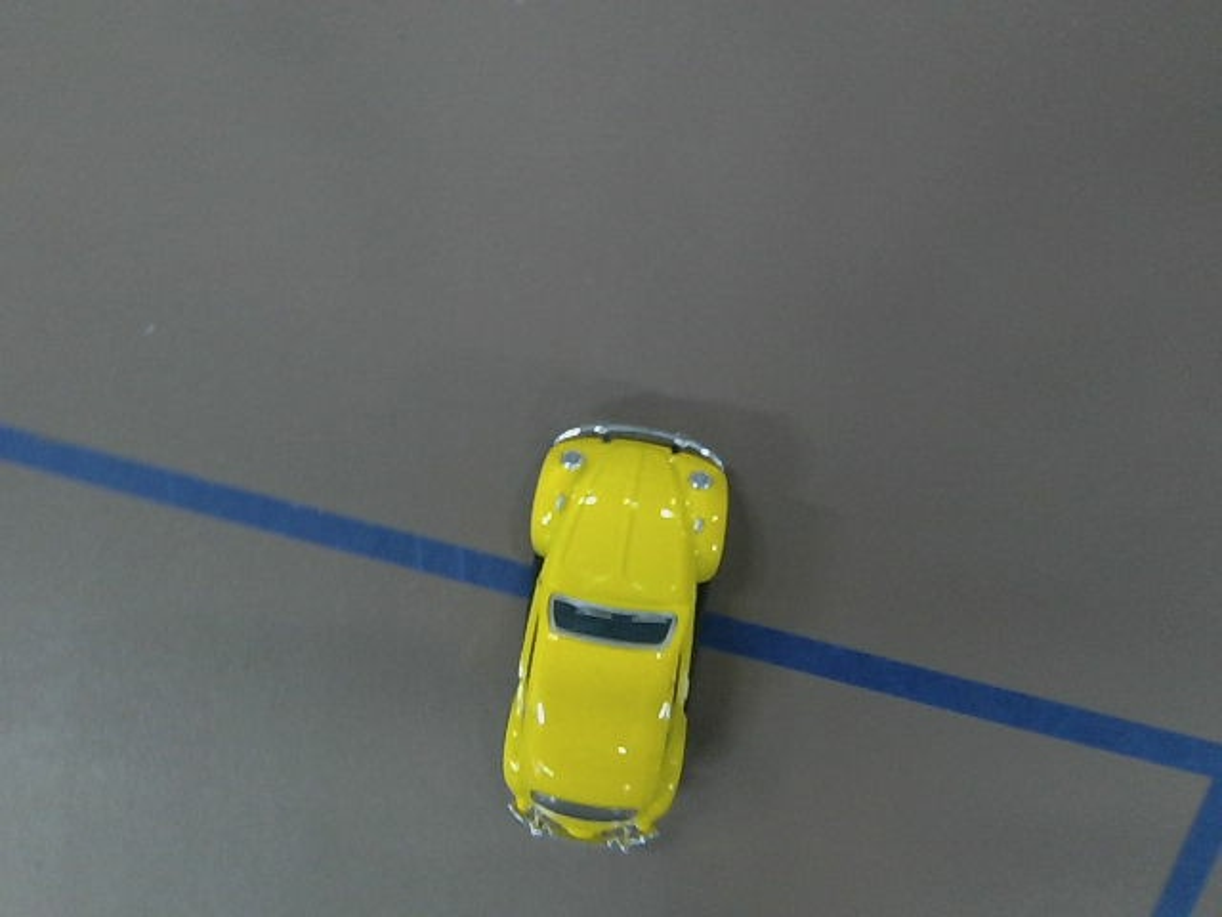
Q: Determine whether the car at pixel (631, 507) is narrower than 2 centimeters. Return a boolean.
A: False
Q: How long do you think the car at pixel (631, 507) is? Answer in a sentence.
A: I'd guess 10.9 centimeters.
